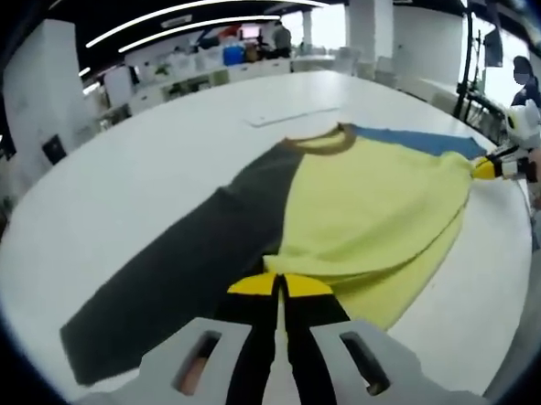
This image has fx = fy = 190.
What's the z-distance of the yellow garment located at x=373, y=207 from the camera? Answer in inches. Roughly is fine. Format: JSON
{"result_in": 8}
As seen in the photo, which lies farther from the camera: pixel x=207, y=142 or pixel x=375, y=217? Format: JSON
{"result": "pixel x=207, y=142"}
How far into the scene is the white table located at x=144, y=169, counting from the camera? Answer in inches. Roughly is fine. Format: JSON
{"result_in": 12}
